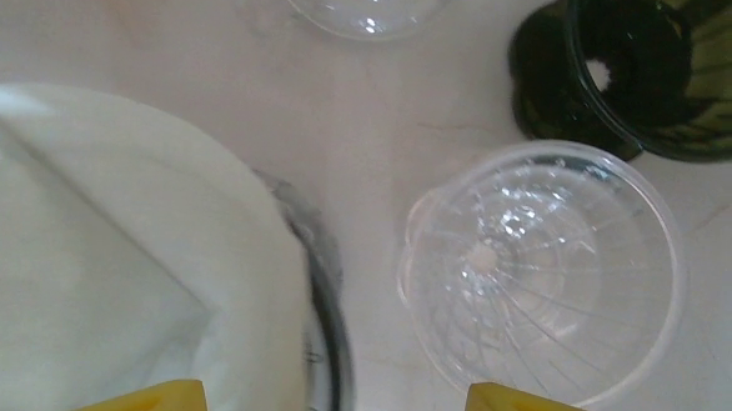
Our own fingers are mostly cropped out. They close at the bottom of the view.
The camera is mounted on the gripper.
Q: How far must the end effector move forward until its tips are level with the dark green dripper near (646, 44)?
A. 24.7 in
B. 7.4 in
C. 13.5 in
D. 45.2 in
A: B
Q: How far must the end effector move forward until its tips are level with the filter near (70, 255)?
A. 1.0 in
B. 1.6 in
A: A
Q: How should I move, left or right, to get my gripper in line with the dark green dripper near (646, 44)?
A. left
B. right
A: B
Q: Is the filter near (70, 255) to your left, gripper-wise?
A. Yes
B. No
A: A
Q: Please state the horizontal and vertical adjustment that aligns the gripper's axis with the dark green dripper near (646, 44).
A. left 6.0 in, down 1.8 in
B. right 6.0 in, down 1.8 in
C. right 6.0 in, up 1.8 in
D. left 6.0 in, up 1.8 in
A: C
